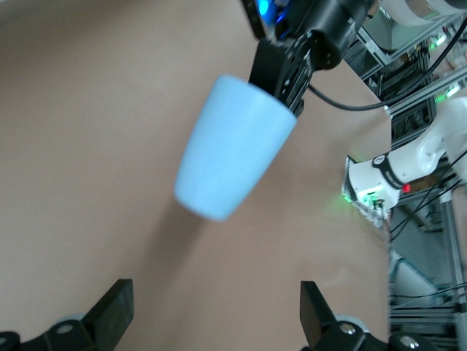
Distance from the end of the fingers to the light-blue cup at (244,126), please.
Around 152 mm to the light-blue cup.
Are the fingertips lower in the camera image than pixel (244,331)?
No.
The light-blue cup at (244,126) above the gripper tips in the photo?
Yes.
